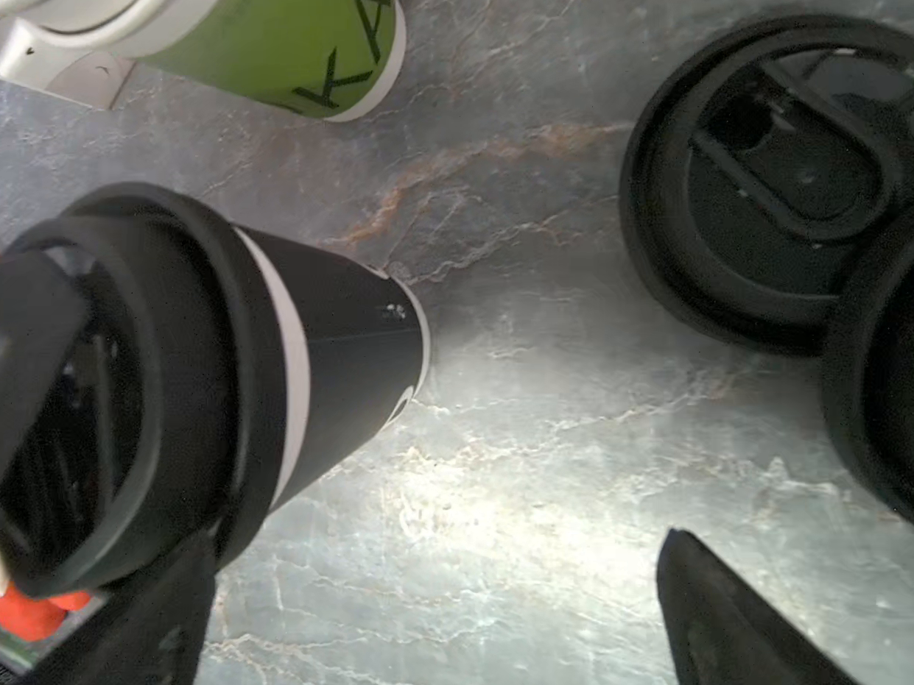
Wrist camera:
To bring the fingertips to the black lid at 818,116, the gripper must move 9.8cm to the right, 6.6cm up and 6.9cm forward.
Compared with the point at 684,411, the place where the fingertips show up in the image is lower.
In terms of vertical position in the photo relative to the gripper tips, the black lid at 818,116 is further up.
